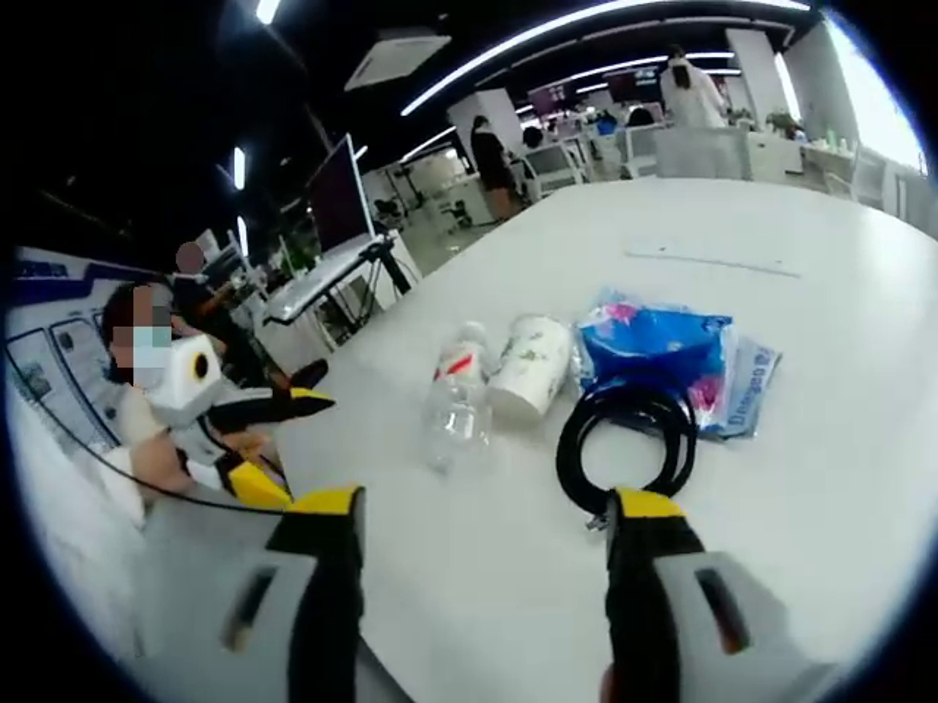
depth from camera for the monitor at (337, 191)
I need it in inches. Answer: 22.1 inches
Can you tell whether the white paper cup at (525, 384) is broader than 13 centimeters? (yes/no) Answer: No
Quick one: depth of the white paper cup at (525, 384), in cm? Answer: 23.7 centimeters
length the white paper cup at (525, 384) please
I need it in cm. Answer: 9.4 centimeters
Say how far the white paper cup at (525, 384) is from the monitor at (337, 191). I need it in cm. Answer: 62.2 centimeters
